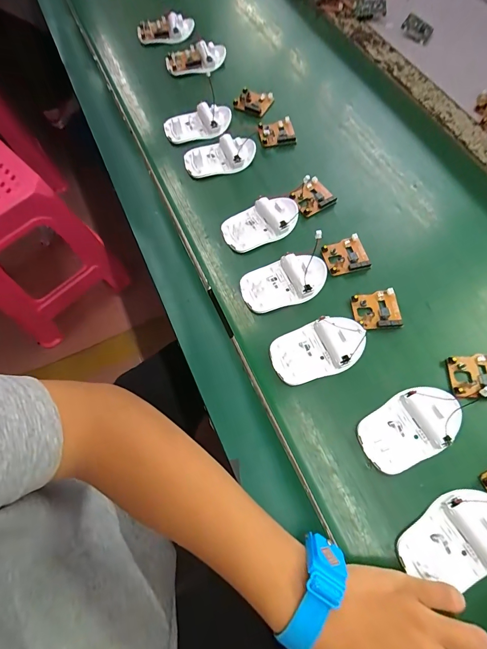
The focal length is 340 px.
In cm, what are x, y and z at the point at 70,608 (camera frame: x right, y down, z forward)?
(-16.1, 26.4, 31.3)

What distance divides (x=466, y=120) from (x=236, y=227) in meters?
0.390

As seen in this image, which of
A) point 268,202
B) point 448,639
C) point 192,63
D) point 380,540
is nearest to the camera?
point 448,639

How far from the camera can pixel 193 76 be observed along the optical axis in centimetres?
57.1

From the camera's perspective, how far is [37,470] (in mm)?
233

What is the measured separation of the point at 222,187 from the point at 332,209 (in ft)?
0.507

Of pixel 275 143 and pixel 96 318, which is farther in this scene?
pixel 96 318

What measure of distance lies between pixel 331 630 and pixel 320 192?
43.5 centimetres

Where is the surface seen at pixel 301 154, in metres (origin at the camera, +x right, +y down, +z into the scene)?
(0.086, -0.252, 0.500)

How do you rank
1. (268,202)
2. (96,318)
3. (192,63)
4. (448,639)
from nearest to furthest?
(448,639) → (268,202) → (192,63) → (96,318)

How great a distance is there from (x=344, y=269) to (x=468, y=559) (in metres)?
0.288

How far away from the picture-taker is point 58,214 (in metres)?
0.959

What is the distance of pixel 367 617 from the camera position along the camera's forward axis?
0.751 feet

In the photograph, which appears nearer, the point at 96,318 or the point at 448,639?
the point at 448,639

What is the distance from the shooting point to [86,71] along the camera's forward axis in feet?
1.844

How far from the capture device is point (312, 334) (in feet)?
1.171

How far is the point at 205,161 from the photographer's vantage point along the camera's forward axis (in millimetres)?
457

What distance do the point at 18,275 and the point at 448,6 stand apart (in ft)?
4.017

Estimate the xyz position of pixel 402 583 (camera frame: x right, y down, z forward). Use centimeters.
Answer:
(11.6, 18.9, 24.5)

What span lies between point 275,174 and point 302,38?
1.654 feet

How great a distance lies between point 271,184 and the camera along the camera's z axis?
1.621 ft

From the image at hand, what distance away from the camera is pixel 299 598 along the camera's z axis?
22.7 centimetres

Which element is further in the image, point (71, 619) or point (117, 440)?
point (71, 619)
